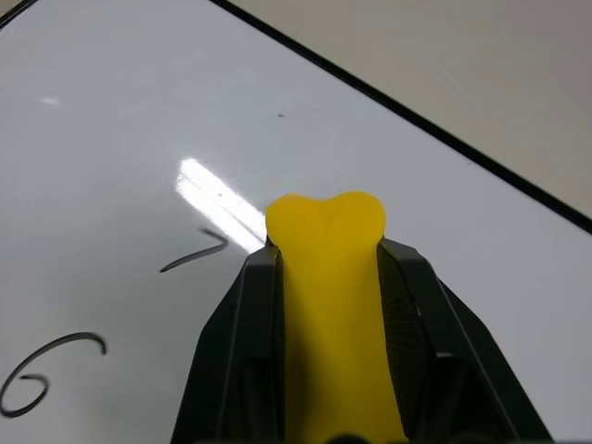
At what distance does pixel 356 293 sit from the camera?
93 mm

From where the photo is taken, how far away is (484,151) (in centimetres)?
14.5

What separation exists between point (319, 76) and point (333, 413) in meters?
0.13

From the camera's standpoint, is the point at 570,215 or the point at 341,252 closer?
the point at 341,252

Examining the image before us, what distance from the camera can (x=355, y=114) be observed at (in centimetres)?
15.1

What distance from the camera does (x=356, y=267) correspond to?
0.10 meters

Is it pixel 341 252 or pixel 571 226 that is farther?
pixel 571 226

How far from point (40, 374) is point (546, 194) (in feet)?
0.63

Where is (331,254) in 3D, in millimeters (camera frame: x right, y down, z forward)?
(9, 9, 97)

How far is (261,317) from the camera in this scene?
67 mm

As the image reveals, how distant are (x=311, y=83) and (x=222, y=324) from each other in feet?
0.39

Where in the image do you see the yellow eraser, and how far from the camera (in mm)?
[330, 307], 91 mm

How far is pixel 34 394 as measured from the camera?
12.0cm

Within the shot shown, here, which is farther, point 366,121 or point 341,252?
point 366,121

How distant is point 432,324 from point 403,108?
0.362 feet

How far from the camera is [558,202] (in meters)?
0.14

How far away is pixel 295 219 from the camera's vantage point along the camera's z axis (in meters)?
0.10

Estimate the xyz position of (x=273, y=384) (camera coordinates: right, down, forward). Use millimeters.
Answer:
(-4, 28, 63)
